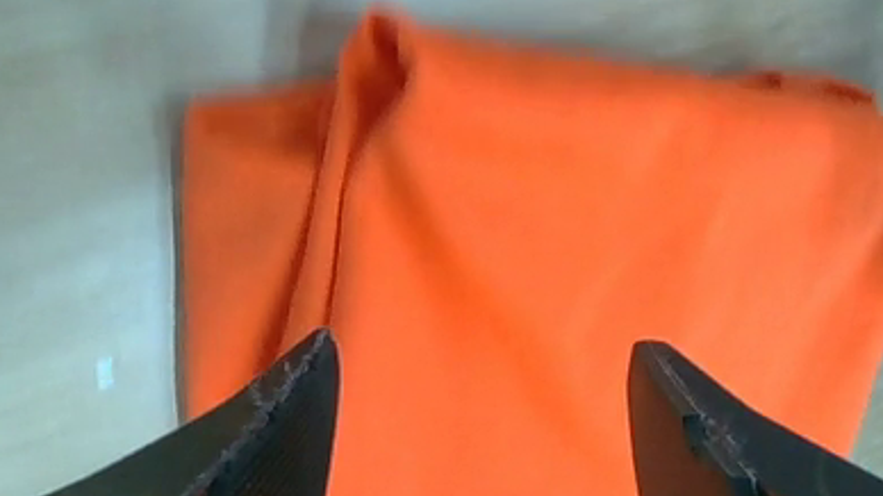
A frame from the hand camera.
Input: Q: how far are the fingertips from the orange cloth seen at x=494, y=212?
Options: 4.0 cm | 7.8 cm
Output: 7.8 cm
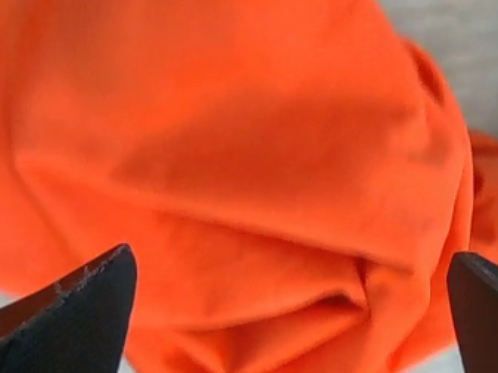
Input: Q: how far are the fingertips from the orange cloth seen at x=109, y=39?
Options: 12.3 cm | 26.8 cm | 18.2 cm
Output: 12.3 cm
